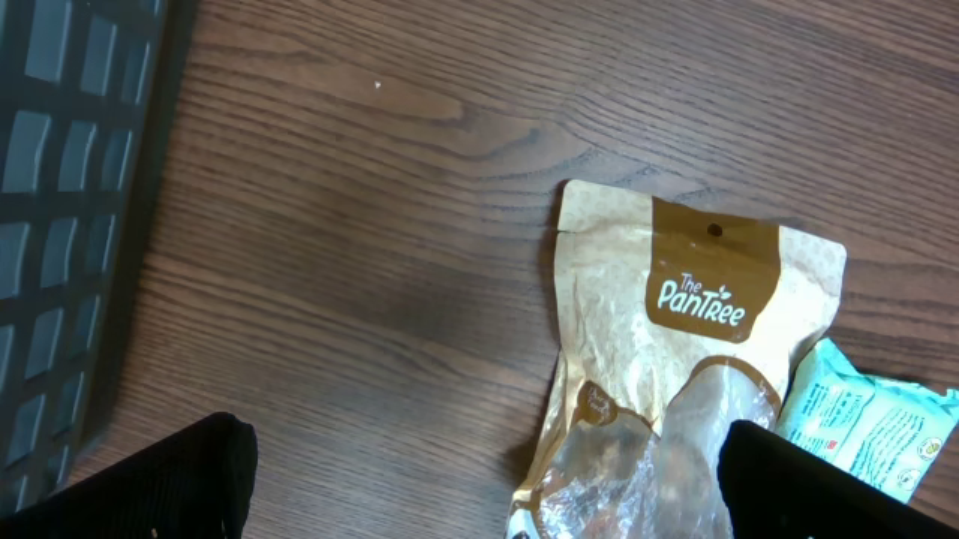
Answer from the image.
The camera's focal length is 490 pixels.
What distance along the pointing axis separates the jaws from the teal packet (centimeters)? Just the number.
Answer: 11.2
which way to nudge the arm for the teal packet, left or right
Answer: right
